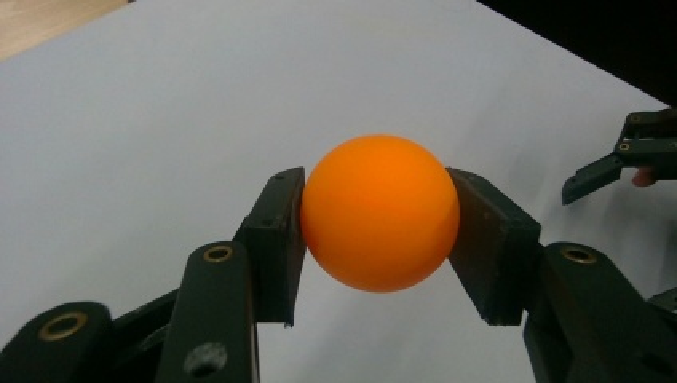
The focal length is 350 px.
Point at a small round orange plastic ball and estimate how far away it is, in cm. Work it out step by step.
Location: (379, 203)
Opposite edges: (300, 213), (459, 213)
Apparent span = 459 - 300 = 159 px
True span ~ 4.1 cm
Distance from the camera = focal length * true span / apparent span = 350 * 4.1 / 159 = 9.0 cm
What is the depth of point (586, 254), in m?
0.070
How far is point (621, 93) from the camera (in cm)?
35.8
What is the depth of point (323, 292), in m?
0.209
